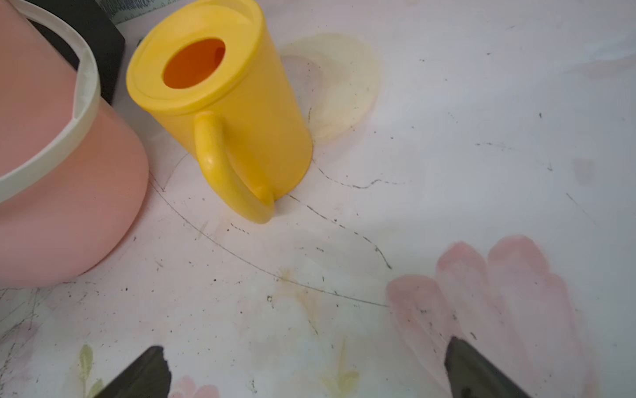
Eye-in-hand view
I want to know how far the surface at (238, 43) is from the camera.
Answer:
16.4 cm.
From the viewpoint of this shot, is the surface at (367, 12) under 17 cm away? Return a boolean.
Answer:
False
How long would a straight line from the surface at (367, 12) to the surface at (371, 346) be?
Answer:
32.1 cm.
